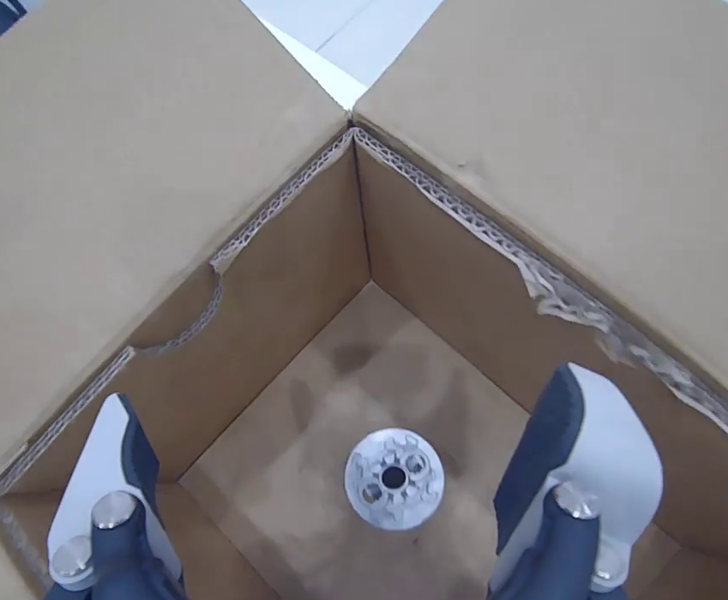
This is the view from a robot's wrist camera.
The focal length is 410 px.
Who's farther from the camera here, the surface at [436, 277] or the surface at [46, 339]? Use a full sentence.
As for the surface at [436, 277] and the surface at [46, 339], the farther away is the surface at [436, 277].
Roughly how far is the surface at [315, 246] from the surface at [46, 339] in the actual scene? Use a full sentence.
The surface at [315, 246] and the surface at [46, 339] are 129 millimetres apart.
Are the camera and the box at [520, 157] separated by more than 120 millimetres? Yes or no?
yes
